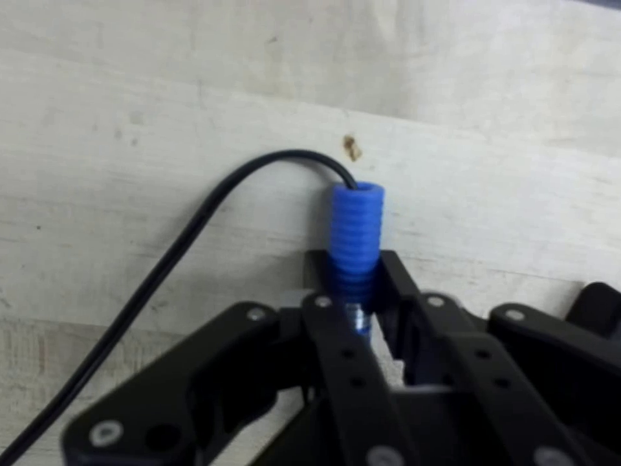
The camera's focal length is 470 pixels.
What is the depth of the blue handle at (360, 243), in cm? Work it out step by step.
Real span: about 1.6 cm
Endpoints: (330, 241), (379, 245)
Span in the image = sqrt((379 - 330)^2 + (245 - 241)^2) = 49 px
Depth = focal length * real span / span in the image = 470 * 1.6 / 49 = 15.3 cm
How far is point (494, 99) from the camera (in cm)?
15.7
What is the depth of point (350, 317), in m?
0.159
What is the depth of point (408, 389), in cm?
9.7
